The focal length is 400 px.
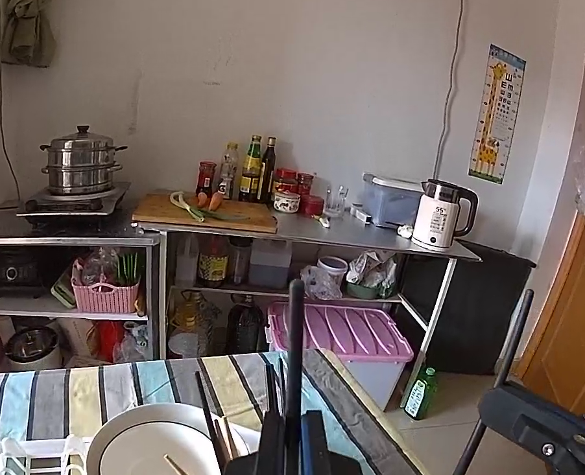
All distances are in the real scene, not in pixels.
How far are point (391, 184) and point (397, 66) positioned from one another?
0.548m

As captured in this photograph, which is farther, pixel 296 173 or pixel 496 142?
pixel 496 142

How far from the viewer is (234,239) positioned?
154.4 centimetres

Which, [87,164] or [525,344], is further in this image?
[525,344]

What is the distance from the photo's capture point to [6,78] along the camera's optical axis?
1.202m

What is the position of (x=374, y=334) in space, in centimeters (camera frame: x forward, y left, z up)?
(149.9, -32.1, -37.0)

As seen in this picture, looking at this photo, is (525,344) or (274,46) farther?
(525,344)

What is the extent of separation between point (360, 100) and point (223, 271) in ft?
2.922

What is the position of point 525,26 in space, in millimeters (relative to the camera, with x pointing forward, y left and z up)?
(1570, -1143, 1144)

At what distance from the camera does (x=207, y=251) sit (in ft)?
4.910

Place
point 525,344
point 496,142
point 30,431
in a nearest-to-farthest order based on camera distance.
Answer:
point 30,431 → point 496,142 → point 525,344

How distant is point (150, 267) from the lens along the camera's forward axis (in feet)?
3.791

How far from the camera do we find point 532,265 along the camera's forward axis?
174.4 centimetres

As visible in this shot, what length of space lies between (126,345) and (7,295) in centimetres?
49.3

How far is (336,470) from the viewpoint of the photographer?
81 mm

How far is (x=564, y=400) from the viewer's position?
1354 mm

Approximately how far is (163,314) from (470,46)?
172.2 cm

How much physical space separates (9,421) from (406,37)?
1.801 metres

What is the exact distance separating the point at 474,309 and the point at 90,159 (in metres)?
1.741

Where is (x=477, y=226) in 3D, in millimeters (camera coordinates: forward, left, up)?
(1871, -924, 88)

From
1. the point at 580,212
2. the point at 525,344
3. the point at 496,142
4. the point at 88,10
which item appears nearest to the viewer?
the point at 88,10

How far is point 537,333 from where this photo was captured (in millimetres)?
1836

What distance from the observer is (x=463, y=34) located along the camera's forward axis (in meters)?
1.551
